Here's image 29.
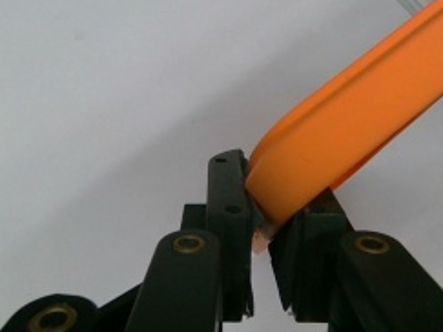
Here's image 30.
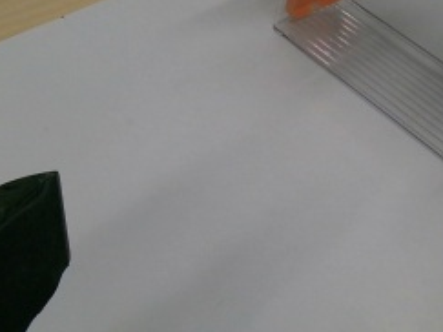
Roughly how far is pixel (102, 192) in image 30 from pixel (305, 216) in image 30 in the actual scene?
My estimate is 151 mm.
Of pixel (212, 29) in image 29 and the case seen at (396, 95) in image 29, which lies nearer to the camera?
The case seen at (396, 95) in image 29 is nearer.
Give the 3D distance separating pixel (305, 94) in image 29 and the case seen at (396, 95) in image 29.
It comes to 173 mm.
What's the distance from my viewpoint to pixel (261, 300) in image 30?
The camera is 258 mm from pixel (261, 300) in image 30.
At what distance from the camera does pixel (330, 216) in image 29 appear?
The camera is 84 mm from pixel (330, 216) in image 29.
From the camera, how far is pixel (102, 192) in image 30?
The camera is 290 mm from pixel (102, 192) in image 30.
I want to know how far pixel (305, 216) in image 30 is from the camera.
It's about 296 mm away.
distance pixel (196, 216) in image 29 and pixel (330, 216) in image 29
About 33 mm.
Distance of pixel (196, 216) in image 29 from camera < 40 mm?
no
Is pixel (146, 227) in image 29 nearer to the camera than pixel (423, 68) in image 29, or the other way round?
I'd say pixel (423, 68) in image 29.
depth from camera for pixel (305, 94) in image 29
That's 257 mm.
